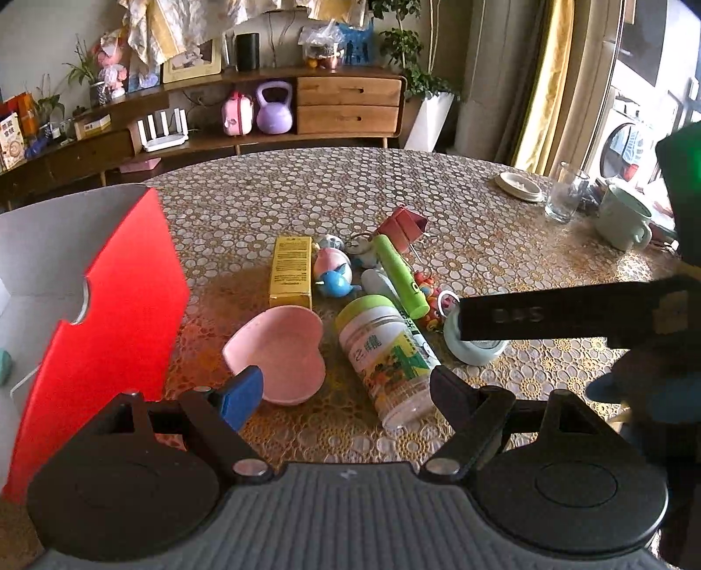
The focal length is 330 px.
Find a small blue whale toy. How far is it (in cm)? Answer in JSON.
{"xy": [338, 283], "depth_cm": 24.6}
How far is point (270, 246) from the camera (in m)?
0.317
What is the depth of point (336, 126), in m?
1.444
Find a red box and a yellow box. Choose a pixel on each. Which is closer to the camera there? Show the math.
Red box: pixel (108, 315), depth ≈ 14.3 cm
Yellow box: pixel (292, 272), depth ≈ 24.7 cm
Compare the depths: 14.3 < 24.7
Answer: red box
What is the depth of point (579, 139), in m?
1.248
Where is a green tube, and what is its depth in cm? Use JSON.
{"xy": [400, 277], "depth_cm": 25.1}
